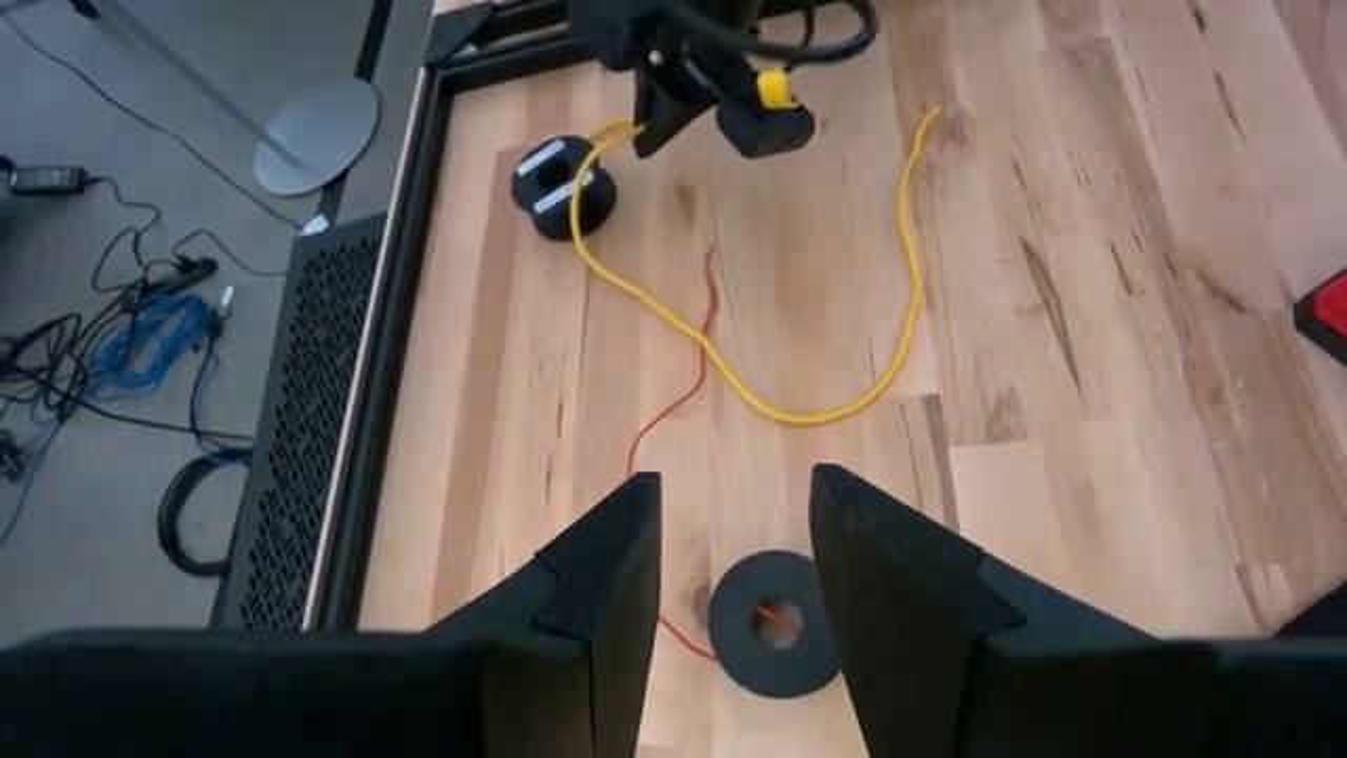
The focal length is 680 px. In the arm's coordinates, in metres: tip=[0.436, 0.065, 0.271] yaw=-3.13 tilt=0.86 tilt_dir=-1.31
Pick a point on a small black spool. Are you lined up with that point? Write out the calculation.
Small black spool: pixel (769, 580)
Spot straight below the gripper: (850, 662)
Error right in the picture ≈ -0.033 m
Error up in the picture ≈ 0.035 m
Picture right, in the arm's axes = (cos(yaw), sin(yaw)) = (cos(-3.13), sin(-3.13)) = (-1.000, -0.012)
Picture up, in the arm's axes = (-sin(yaw), cos(yaw)) = (0.012, -1.000)
Move = error right × picture right + error up × picture up = -0.033 × (-1.000, -0.012) + 0.035 × (0.012, -1.000) = (0.033, -0.035) m
Goal = tip + move = (0.436, 0.065) + (0.033, -0.035) = (0.469, 0.030) m
Length of the move = √(0.033² + (-0.035)²) = 0.048 m
Lined up (within 0.02 m)? 0.048 ≥ 0.02, so no
